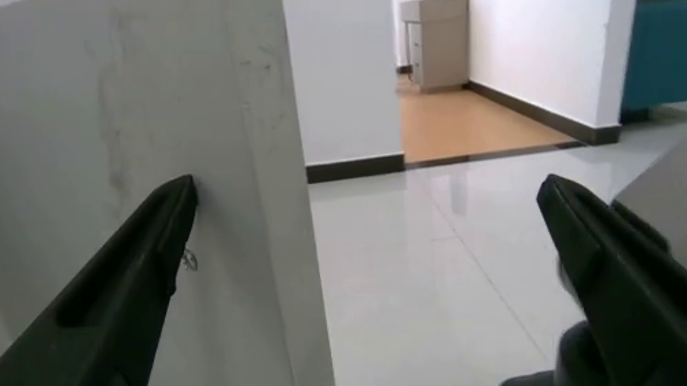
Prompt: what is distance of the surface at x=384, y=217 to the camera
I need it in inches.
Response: 60.3 in or so.

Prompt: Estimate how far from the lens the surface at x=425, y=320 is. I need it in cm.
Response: 104.9 cm from the camera.

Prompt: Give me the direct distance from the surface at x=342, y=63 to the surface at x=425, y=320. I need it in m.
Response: They're about 0.990 m apart.

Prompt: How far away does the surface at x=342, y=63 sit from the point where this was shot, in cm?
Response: 164.2 cm.

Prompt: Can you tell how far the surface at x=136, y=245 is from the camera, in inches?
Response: The camera is 3.8 in from the surface at x=136, y=245.

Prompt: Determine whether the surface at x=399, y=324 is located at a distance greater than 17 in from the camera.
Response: yes

